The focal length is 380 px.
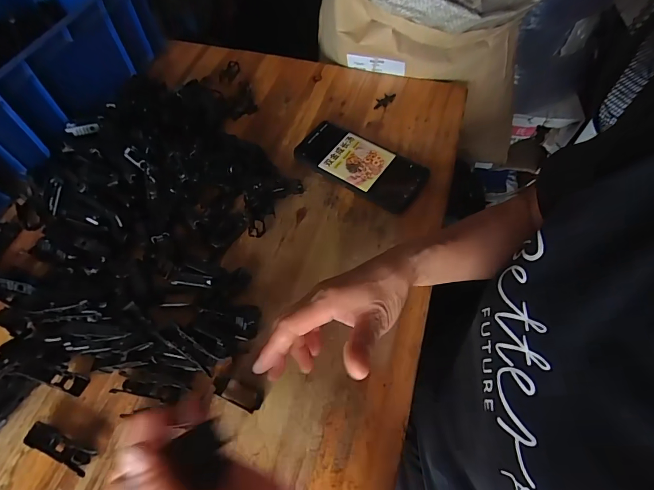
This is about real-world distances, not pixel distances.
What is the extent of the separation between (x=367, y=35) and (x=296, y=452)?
54.0cm

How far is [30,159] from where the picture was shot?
48.1 centimetres

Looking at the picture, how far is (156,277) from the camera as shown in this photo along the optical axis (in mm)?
401

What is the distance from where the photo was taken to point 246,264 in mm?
416

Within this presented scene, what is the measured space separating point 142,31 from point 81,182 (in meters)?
0.303

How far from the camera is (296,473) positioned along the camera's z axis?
1.037ft

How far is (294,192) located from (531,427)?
1.143ft

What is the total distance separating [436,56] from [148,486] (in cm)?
61.2

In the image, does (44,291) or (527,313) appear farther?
(44,291)

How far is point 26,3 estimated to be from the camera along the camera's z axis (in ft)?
1.955

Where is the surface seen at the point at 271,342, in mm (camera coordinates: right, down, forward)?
(-42, 74, 286)

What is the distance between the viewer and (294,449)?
326mm

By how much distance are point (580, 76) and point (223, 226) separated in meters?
0.860

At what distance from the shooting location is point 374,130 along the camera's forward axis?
53.4 cm

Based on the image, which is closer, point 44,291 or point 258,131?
point 44,291

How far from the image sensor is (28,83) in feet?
1.451

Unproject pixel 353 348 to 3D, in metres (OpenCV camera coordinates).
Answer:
(0.019, 0.072, 0.261)

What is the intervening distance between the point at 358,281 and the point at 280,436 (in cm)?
16.0

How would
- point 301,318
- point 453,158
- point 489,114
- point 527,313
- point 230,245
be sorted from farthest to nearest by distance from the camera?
point 489,114 > point 453,158 > point 230,245 > point 301,318 > point 527,313

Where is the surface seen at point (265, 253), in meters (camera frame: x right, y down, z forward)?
(-0.070, 0.009, 0.428)

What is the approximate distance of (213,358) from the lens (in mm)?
366

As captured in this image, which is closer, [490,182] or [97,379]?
[97,379]

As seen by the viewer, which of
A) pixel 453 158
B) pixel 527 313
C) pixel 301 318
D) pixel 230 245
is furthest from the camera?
pixel 453 158
